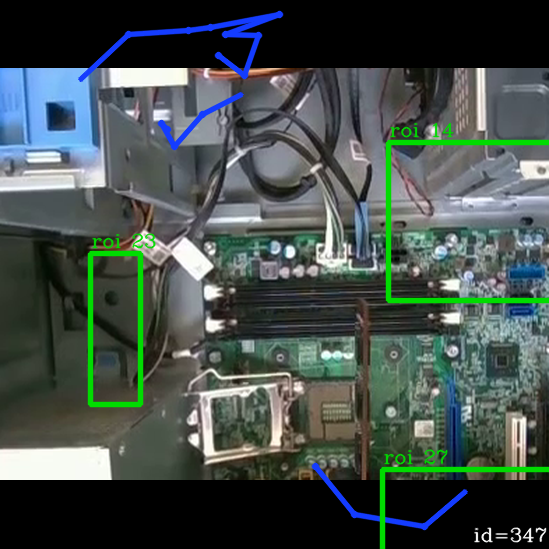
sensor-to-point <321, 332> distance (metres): 0.356
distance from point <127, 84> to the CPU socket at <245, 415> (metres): 0.225
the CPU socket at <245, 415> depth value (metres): 0.368
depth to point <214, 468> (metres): 0.370
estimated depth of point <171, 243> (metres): 0.344
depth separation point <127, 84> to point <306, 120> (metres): 0.141
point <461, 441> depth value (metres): 0.353
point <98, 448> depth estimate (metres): 0.230
